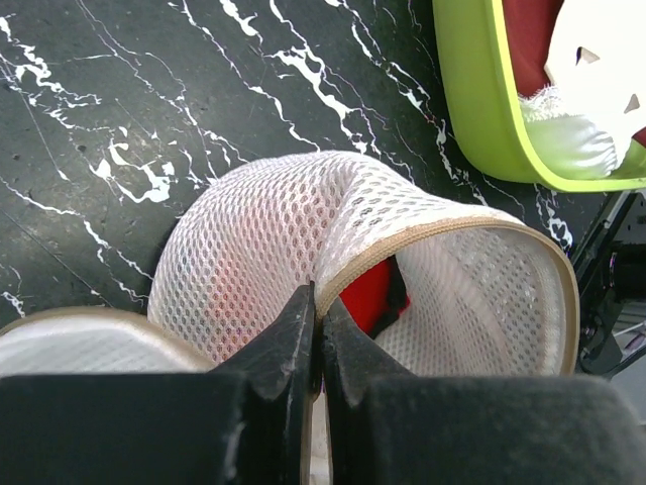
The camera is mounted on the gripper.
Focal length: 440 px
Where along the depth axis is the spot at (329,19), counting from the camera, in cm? About 30.5 cm.
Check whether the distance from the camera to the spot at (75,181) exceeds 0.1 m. yes
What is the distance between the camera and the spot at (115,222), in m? About 0.236 m from the camera.
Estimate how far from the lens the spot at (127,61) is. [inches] The camera is 9.5 in from the spot at (127,61).
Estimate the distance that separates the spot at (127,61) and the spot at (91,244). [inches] ~4.0 in
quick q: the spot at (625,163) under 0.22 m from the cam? no
